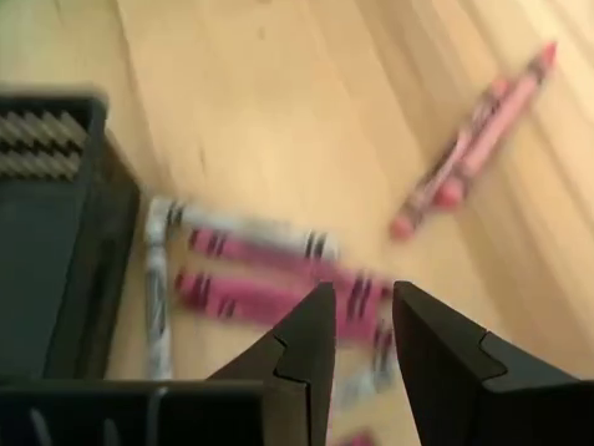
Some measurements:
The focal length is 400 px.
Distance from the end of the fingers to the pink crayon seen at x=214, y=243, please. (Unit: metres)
around 0.083 m
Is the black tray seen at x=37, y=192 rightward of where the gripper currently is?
no
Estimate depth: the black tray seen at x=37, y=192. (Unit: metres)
around 0.183 m
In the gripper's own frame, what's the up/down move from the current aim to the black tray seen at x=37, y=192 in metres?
up by 0.007 m
